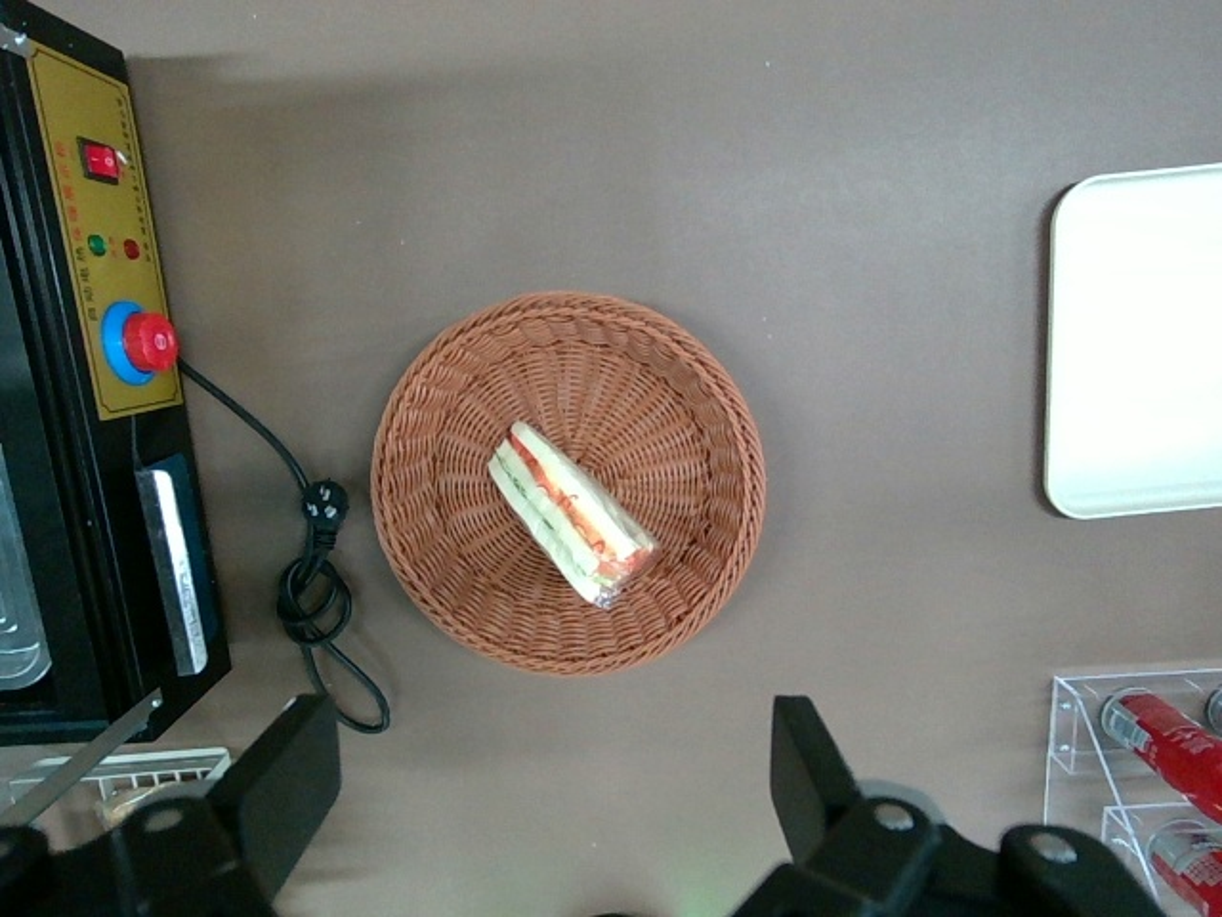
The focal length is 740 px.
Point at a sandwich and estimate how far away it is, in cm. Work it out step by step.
Pixel: (569, 514)
Edge pixels: (534, 542), (595, 481)
Span in the image = √((595 − 534)² + (542 − 481)²) = 86 px
Physical span ≈ 6.0 cm
Distance = focal length × physical span ÷ span in the image = 740 × 6.0 ÷ 86 = 51.6 cm
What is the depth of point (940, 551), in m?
0.616
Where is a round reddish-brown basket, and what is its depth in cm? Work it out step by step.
Pixel: (669, 402)
Edge pixels: (371, 484), (764, 484)
Span in the image = 764 − 371 = 393 px
Physical span ≈ 29.1 cm
Distance = focal length × physical span ÷ span in the image = 740 × 29.1 ÷ 393 = 54.8 cm
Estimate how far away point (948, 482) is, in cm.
60.4
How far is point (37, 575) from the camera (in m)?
0.475
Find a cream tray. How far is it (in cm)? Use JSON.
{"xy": [1146, 342], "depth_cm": 57.7}
